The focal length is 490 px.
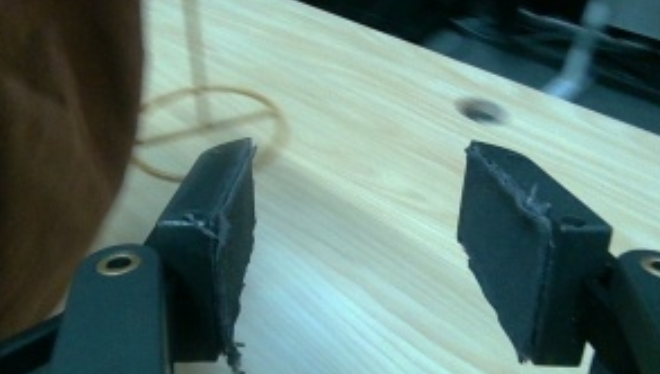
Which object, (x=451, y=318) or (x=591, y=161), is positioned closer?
(x=451, y=318)

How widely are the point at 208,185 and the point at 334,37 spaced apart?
2.040ft

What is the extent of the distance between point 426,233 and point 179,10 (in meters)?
0.533

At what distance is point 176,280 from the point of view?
0.235 feet

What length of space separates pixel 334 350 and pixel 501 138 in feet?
0.967

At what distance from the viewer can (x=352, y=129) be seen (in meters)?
0.511

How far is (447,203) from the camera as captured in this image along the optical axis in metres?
0.435

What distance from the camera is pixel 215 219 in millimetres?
71

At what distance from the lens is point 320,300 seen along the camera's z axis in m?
0.356

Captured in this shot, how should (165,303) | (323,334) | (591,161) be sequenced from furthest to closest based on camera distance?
(591,161) → (323,334) → (165,303)

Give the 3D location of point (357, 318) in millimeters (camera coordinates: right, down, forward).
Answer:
(18, 91, 347)

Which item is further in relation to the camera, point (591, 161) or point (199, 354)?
point (591, 161)

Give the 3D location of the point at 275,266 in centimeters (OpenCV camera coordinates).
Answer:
(-4.1, 6.1, 37.6)

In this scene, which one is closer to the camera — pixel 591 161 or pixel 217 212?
pixel 217 212

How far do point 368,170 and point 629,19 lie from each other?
1513 mm

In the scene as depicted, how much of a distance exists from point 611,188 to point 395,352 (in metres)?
0.274

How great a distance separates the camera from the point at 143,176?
0.442 meters

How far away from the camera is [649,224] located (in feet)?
1.402

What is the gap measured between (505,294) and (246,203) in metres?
0.048

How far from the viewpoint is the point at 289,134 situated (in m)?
0.500

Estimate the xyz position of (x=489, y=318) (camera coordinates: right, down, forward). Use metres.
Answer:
(0.112, 0.092, 0.353)

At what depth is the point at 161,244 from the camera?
0.229 feet

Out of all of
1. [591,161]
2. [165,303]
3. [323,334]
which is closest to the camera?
[165,303]
